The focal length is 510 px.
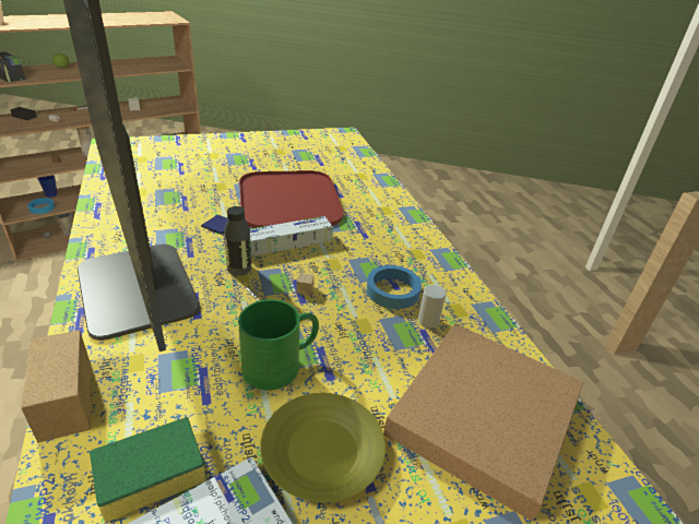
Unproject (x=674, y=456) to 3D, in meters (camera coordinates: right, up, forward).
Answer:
(1.078, -0.647, 1.677)

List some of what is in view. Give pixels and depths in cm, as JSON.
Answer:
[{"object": "mug", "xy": [272, 354], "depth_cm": 67.4}, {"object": "tile", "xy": [215, 224], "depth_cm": 104.7}, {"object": "cylinder", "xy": [431, 306], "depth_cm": 81.6}, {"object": "box", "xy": [487, 417], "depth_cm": 65.9}]

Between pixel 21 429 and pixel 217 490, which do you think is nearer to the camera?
pixel 217 490

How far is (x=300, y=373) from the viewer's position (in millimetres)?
744

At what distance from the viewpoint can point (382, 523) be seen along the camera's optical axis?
0.570m

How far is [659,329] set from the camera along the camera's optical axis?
220.5 centimetres

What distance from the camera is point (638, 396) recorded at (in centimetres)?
187.9

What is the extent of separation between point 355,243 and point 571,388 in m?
0.491

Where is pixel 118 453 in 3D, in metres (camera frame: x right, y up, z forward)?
(-0.264, -0.219, 0.578)

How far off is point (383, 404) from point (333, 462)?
0.118 m

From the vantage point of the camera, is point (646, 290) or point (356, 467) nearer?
point (356, 467)

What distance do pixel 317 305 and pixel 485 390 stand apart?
31.7 cm

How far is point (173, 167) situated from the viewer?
125.2 centimetres

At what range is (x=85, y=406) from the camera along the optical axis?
637 millimetres

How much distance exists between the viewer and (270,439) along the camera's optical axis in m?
0.633

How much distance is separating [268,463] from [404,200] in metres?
0.750

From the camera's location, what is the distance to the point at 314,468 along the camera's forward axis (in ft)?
2.026

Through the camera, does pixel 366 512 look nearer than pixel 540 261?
Yes
